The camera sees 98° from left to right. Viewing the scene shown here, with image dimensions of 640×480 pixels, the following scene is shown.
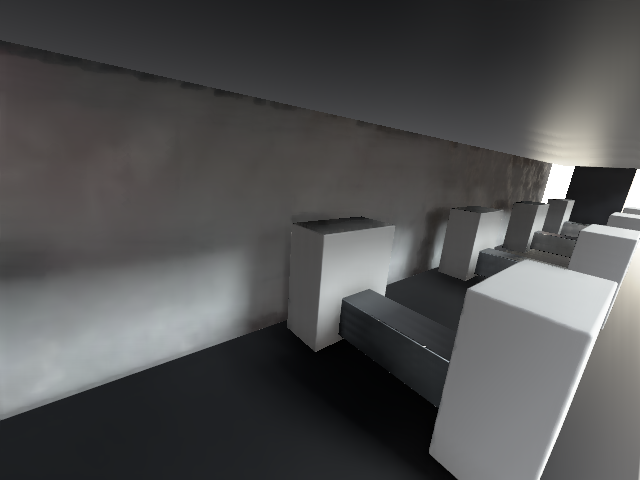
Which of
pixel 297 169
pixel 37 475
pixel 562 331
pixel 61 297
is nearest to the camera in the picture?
pixel 562 331

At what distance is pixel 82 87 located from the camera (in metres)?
0.235

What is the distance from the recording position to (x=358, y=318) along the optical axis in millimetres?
305

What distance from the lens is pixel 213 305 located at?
0.363 m

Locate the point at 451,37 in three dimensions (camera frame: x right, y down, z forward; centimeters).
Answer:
(6.1, -9.4, 12.9)

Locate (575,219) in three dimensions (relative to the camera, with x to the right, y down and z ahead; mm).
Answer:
(1036, -83, 1122)

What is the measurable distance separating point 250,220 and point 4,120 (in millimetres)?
225

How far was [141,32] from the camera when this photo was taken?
149mm

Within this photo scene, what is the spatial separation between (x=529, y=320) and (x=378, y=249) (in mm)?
199

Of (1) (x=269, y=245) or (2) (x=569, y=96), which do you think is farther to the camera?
(1) (x=269, y=245)

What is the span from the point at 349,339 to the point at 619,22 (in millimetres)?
303

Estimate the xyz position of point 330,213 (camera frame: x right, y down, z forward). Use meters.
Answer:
(0.017, -0.043, 0.454)

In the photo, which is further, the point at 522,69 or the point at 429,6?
the point at 522,69

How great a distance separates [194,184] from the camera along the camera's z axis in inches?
12.24

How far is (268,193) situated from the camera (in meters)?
0.373

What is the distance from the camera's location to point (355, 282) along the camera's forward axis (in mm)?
331

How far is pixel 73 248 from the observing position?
0.848 feet

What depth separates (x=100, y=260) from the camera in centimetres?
27.4

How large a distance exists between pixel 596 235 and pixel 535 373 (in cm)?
38.9

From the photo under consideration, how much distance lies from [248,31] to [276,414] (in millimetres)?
283

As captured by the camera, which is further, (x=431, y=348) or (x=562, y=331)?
(x=431, y=348)

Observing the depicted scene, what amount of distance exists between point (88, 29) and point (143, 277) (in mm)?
227

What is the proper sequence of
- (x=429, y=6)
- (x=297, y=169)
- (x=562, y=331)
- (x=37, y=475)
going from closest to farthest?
(x=429, y=6)
(x=562, y=331)
(x=37, y=475)
(x=297, y=169)
